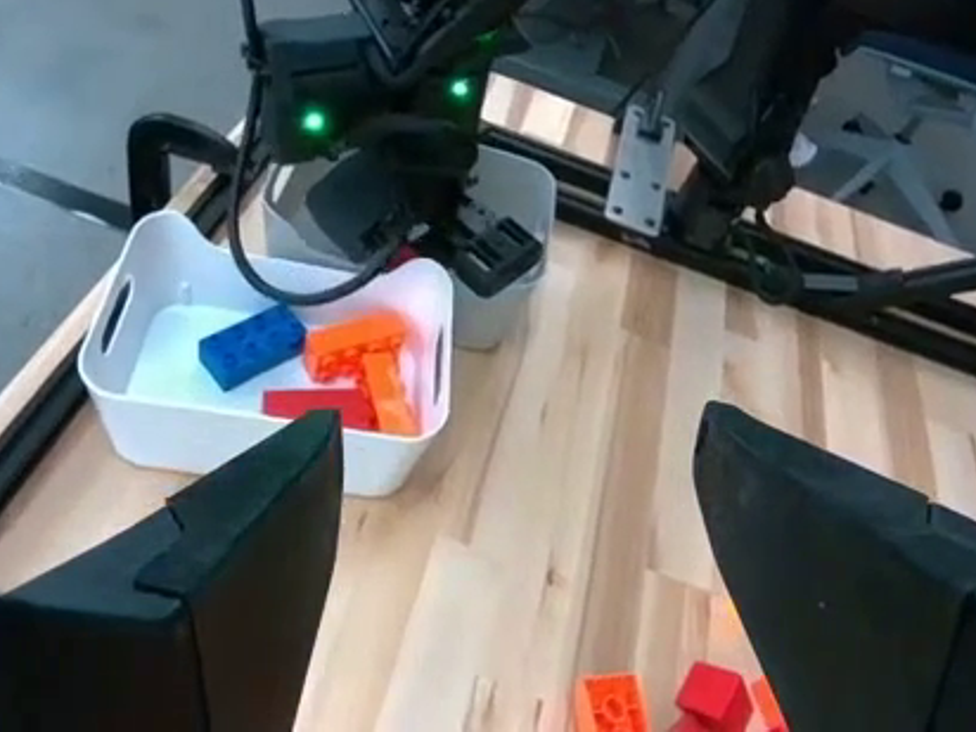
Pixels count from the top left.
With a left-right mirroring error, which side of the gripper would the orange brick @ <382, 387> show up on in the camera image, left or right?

Right

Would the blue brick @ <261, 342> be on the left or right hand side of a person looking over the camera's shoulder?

Left

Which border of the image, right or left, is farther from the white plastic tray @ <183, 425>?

Right

